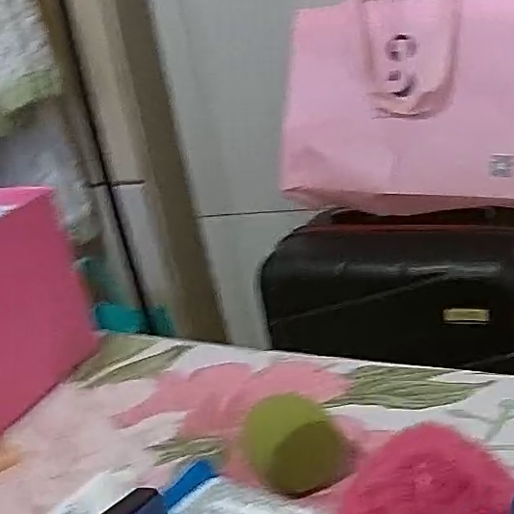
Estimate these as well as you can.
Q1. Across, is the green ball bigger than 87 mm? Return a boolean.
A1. False

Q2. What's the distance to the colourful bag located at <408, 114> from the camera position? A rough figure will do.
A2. About 813 mm.

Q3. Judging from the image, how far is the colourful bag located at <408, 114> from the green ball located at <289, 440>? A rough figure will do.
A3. Roughly 619 mm.

